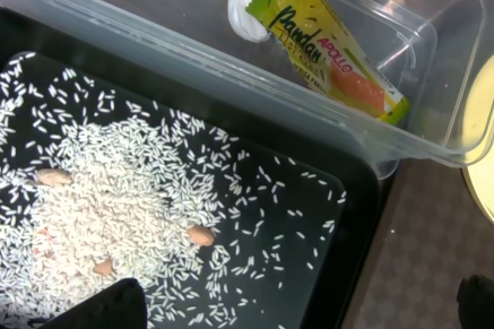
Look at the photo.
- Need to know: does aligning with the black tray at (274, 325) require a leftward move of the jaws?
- Yes.
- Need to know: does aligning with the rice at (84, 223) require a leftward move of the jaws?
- Yes.
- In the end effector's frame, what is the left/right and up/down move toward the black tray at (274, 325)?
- 0.7 inches left, then 5.5 inches down.
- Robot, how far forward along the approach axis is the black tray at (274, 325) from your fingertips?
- Approx. 4.4 inches.
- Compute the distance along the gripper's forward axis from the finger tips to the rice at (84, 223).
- Approx. 5.0 inches.
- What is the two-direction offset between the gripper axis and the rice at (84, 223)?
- 5.5 inches left, then 2.6 inches down.
